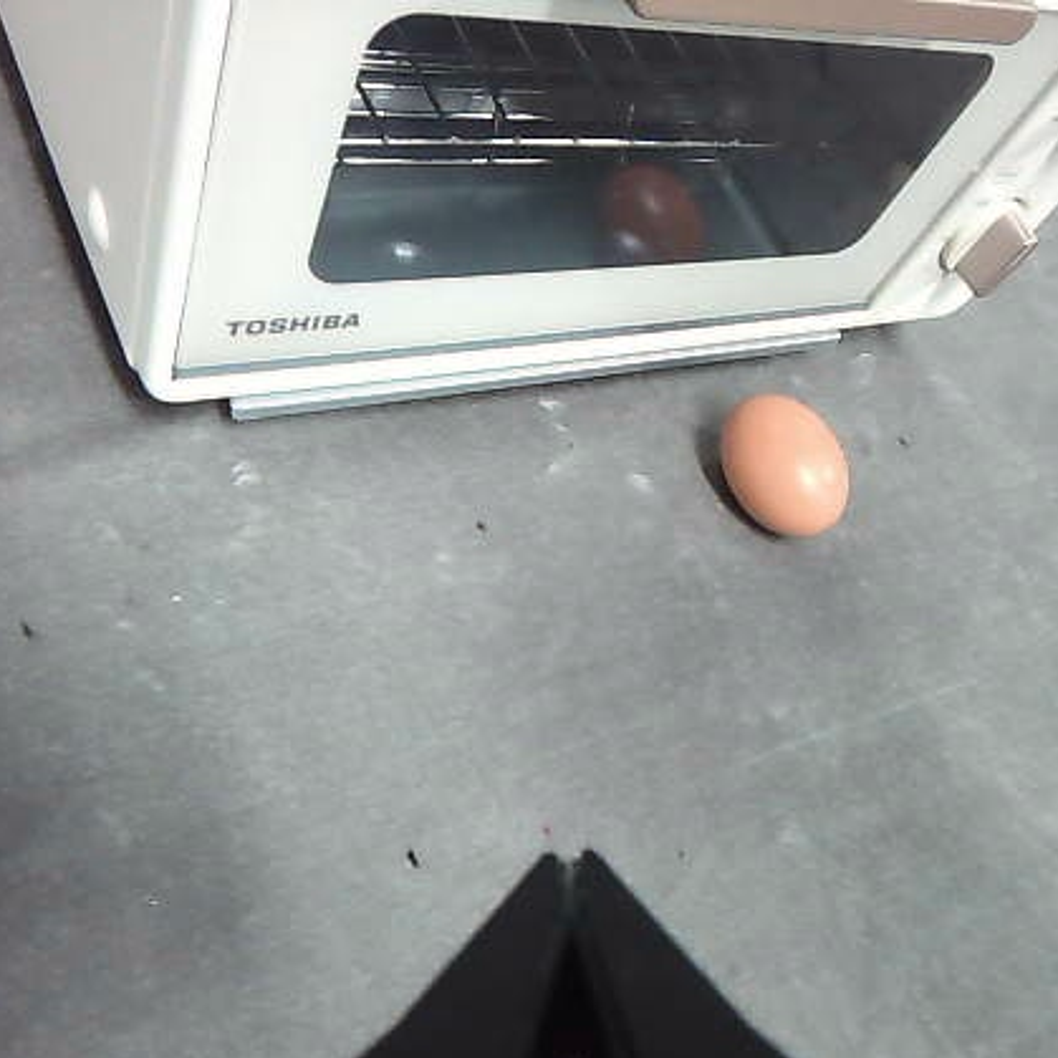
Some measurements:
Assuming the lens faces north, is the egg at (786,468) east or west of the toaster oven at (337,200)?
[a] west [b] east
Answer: [b] east
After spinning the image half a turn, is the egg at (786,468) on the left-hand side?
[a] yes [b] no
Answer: [a] yes
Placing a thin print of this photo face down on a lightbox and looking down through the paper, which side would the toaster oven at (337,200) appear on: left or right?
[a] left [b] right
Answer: [b] right
